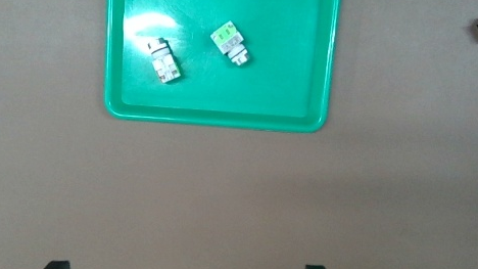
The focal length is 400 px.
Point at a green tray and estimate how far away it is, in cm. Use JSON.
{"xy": [220, 119], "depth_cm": 60.6}
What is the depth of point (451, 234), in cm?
65.3
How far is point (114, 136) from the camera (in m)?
0.63
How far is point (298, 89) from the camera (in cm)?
61.3
